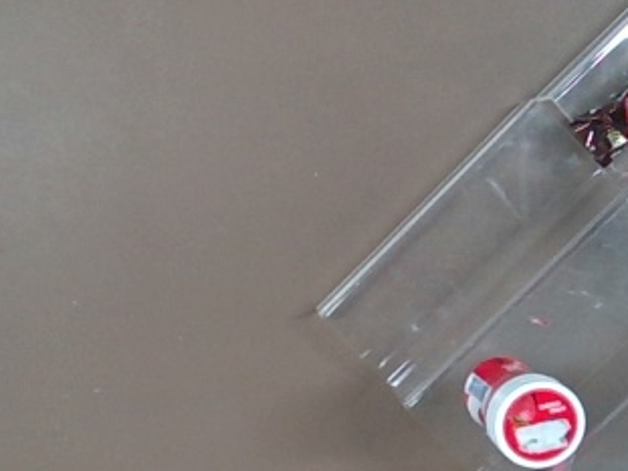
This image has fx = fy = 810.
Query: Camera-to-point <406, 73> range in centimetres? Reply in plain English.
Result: Somewhere near 60.2 cm.
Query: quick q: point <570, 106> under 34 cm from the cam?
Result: No
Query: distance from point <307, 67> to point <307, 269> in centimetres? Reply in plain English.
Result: Just about 14.8 cm.
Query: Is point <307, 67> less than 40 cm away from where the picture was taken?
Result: No
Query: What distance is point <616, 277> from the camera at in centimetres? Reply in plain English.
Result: It's roughly 61.3 cm from the lens.
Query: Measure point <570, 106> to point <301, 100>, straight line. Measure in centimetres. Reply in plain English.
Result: About 19.2 cm.
